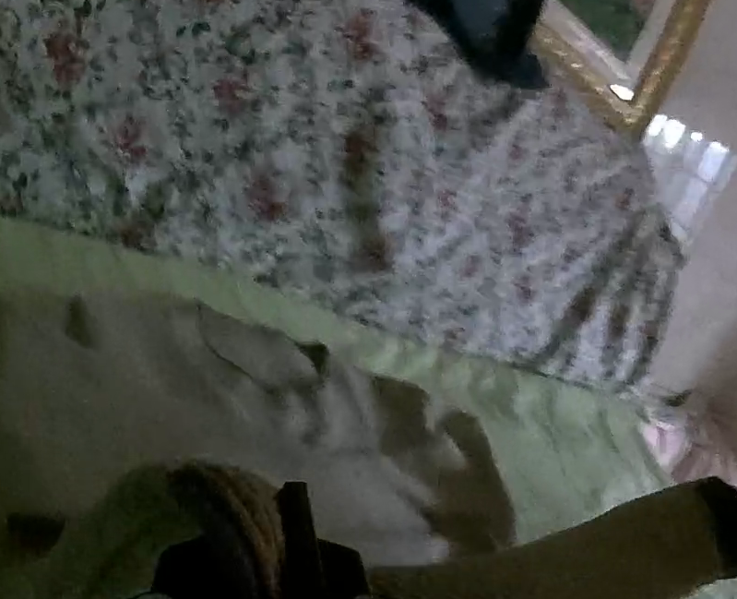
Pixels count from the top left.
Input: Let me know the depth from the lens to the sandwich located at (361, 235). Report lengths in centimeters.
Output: Not in the image
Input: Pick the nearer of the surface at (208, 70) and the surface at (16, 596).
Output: The surface at (16, 596)
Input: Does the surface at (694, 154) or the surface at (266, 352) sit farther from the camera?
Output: The surface at (694, 154)
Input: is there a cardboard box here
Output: No
